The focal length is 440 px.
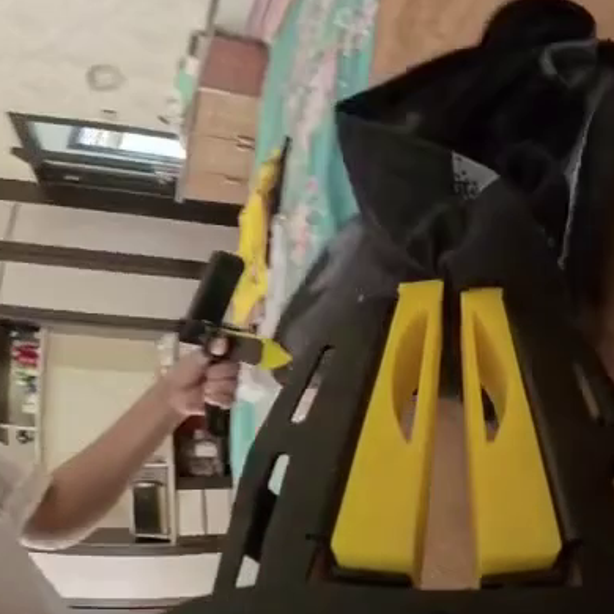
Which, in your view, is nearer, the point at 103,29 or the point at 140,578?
the point at 103,29

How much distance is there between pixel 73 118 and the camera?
2.582m

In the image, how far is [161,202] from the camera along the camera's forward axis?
350.5 centimetres

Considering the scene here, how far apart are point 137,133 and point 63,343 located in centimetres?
176.1

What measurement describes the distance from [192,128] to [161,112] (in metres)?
0.646

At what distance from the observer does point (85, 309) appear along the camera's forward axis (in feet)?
10.804

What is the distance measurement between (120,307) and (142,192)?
0.895 metres

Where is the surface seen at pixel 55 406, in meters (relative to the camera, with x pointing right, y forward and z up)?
(-2.054, 3.341, -0.780)

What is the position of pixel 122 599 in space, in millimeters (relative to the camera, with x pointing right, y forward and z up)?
(-1493, 2819, -2083)

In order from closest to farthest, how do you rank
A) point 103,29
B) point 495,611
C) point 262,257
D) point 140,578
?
point 495,611, point 262,257, point 103,29, point 140,578

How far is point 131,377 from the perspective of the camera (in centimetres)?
352.7

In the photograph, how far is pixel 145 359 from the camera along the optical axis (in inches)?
140.44

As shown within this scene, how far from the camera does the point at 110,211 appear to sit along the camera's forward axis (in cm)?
342.4

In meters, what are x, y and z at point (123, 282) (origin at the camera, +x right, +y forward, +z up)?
(-1.434, 3.390, 0.175)

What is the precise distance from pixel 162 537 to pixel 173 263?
204.6 cm

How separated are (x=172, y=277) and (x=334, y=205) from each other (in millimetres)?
3053

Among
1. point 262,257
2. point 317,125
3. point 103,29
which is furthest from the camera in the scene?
point 103,29

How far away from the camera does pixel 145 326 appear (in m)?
3.389

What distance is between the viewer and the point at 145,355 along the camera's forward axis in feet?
11.710

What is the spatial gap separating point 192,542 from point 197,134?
2.749 metres

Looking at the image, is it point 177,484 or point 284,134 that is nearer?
point 284,134

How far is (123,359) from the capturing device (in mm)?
3522
